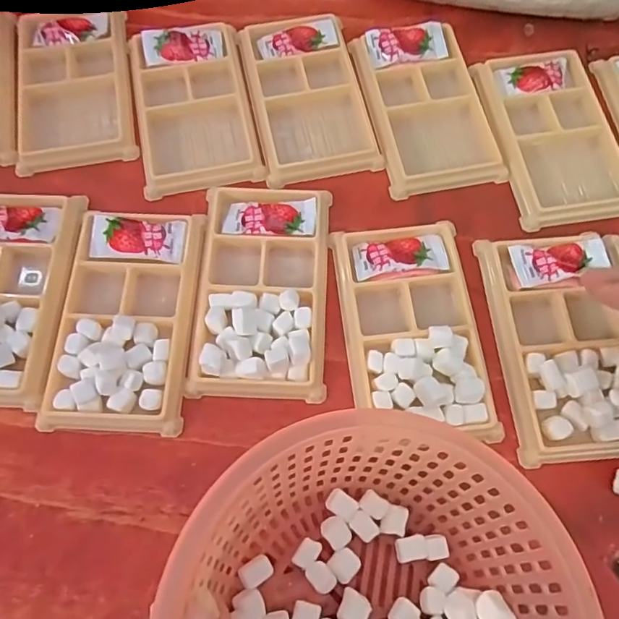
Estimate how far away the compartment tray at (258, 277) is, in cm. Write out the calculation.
Edge pixels: (264, 189), (255, 397)
Actual span ≈ 12.4 cm
Apparent span = √((264 − 255)² + (397 − 189)²) = 208 px
Focal length ≈ 520 px
Distance from the camera = focal length × actual span / apparent span = 520 × 12.4 / 208 = 31.0 cm
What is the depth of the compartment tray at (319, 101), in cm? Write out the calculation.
Edge pixels: (294, 19), (326, 178)
Actual span ≈ 11.4 cm
Apparent span = √((326 − 294)² + (178 − 19)²) = 162 px
Distance from the camera = focal length × actual span / apparent span = 520 × 11.4 / 162 = 36.6 cm
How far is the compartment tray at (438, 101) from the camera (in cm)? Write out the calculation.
Edge pixels: (363, 34), (410, 197)
Actual span ≈ 11.8 cm
Apparent span = √((410 − 363)² + (197 − 34)²) = 170 px
Distance from the camera = focal length × actual span / apparent span = 520 × 11.8 / 170 = 36.1 cm
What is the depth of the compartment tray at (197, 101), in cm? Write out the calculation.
Edge pixels: (182, 28), (206, 188)
Actual span ≈ 11.3 cm
Apparent span = √((206 − 182)² + (188 − 28)²) = 162 px
Distance from the camera = focal length × actual span / apparent span = 520 × 11.3 / 162 = 36.3 cm
